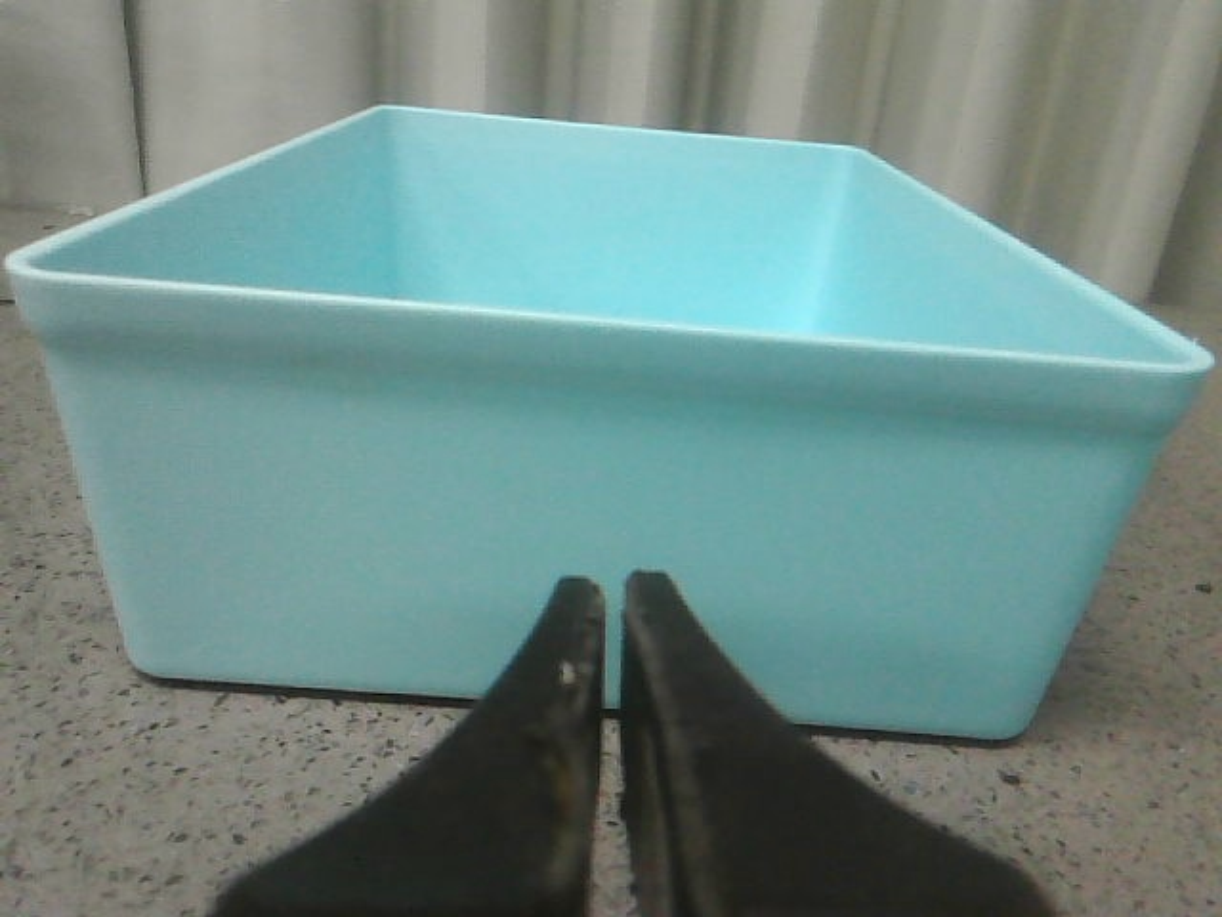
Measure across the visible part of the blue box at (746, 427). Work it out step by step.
True size ≈ 22.2 cm
Endpoints: (48, 375), (1154, 458)
Size in pixels = √((1154 − 48)² + (458 − 375)²) = 1109 px
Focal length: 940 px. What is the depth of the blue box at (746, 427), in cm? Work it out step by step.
Distance = focal length × true size ÷ size in pixels = 940 × 22.2 ÷ 1109 = 18.8 cm
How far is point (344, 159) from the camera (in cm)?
39.0
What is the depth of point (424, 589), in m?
0.21
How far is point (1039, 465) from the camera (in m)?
0.19
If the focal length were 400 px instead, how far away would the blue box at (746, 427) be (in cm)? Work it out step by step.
Distance = focal length × true size ÷ size in pixels = 400 × 22.2 ÷ 1109 = 8.0 cm
